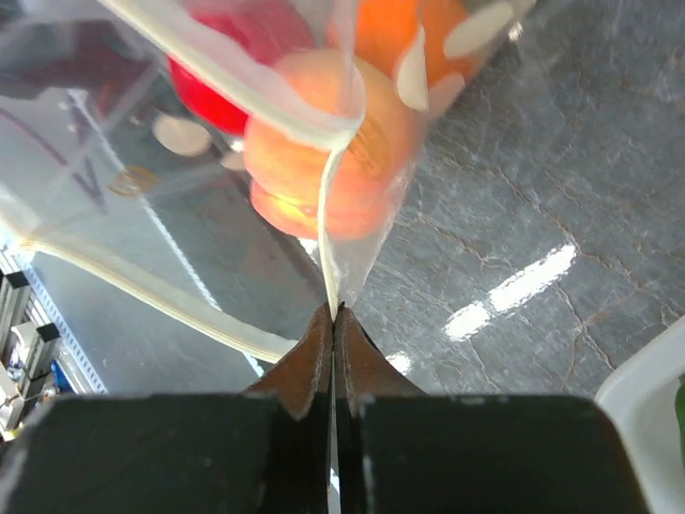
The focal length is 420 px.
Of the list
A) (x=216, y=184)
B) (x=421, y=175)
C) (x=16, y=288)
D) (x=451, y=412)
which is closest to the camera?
(x=451, y=412)

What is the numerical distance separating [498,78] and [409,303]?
0.161m

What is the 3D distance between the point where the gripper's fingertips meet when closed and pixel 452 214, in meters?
0.158

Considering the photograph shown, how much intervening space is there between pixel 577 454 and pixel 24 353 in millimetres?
952

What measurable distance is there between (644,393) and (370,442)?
161 millimetres

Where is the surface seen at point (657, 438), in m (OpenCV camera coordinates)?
(0.121, 0.069, 0.158)

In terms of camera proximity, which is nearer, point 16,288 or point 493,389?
point 493,389

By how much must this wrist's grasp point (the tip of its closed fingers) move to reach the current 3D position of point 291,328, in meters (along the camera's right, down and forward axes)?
(-0.043, 0.044, 0.240)

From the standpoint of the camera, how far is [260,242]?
382 mm

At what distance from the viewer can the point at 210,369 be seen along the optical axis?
479 millimetres

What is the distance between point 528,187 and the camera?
0.817 feet

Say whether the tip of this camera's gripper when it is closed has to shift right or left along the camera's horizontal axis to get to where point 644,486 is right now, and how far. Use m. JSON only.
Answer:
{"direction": "right", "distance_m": 0.113}

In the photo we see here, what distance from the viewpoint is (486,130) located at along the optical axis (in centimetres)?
25.3

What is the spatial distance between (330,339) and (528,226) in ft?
0.623

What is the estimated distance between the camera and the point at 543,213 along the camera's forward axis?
248 millimetres

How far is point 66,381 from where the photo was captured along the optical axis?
0.739 m

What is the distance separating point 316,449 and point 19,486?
2.8 cm

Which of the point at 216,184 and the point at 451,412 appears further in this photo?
the point at 216,184

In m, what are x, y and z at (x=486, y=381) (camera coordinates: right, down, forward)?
(0.104, 0.088, 0.297)

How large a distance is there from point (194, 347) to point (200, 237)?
142 mm

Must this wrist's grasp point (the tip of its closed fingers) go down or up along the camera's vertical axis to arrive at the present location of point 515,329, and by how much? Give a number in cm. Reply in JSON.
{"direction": "down", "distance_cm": 2.6}

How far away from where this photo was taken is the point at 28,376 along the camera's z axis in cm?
75.7

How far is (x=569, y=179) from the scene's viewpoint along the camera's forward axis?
0.236 metres

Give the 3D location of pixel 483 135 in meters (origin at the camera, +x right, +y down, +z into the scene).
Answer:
(0.087, -0.075, 0.255)

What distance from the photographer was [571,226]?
242mm

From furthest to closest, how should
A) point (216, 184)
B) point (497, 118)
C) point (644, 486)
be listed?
point (216, 184) > point (497, 118) > point (644, 486)

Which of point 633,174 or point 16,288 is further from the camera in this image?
point 16,288
